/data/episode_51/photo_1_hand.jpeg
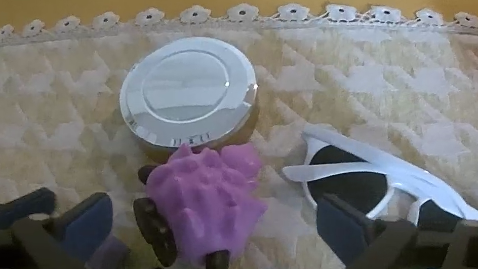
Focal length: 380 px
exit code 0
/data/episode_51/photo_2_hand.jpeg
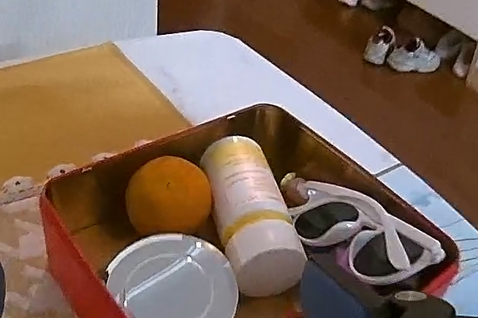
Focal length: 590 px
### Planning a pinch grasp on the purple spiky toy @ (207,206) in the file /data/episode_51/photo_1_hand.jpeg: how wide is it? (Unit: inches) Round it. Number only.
2

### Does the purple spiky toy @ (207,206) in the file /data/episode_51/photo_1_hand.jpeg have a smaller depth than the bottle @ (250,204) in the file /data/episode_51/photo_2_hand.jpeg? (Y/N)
Y

